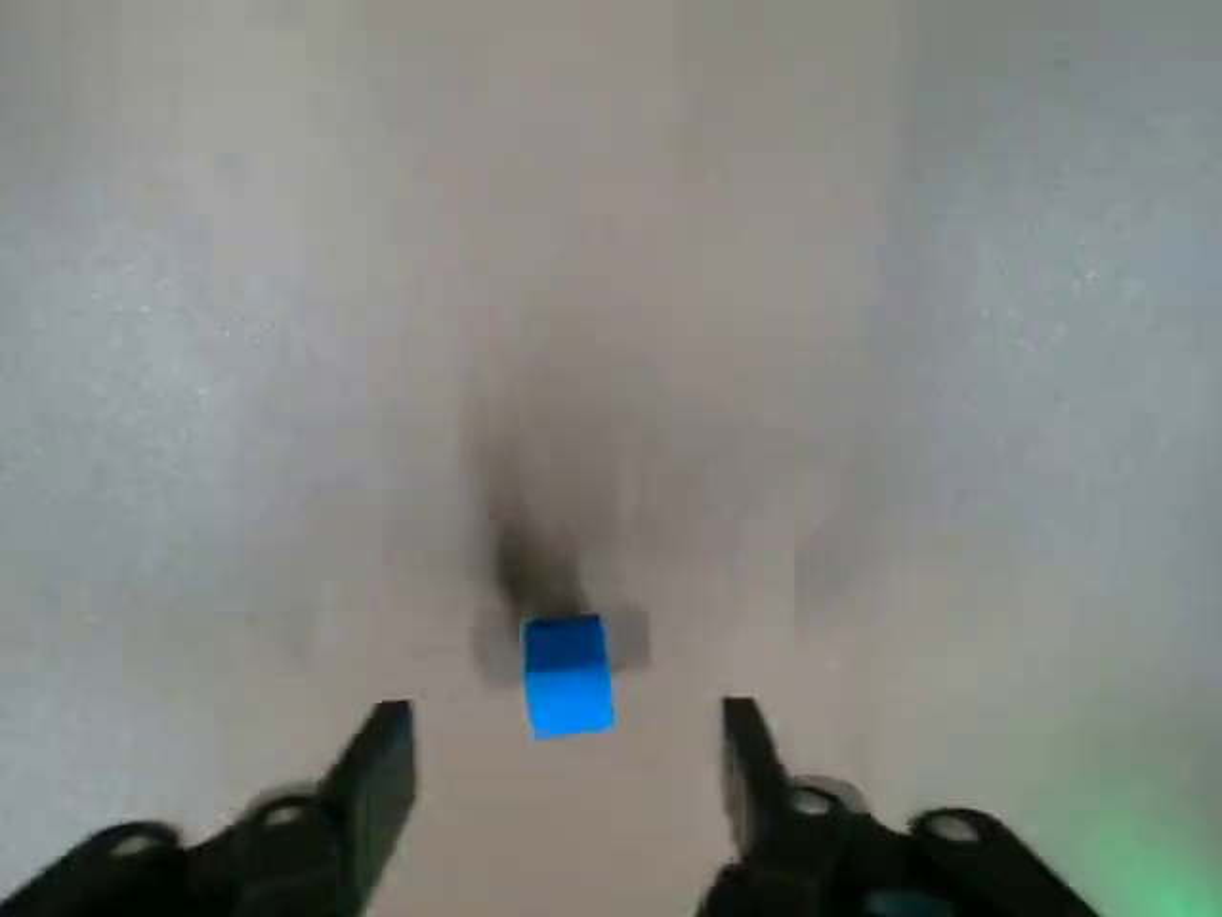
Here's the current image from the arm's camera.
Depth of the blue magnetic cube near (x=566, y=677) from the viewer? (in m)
0.164

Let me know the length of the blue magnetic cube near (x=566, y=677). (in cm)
2.7

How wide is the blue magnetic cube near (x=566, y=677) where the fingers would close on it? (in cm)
1.9

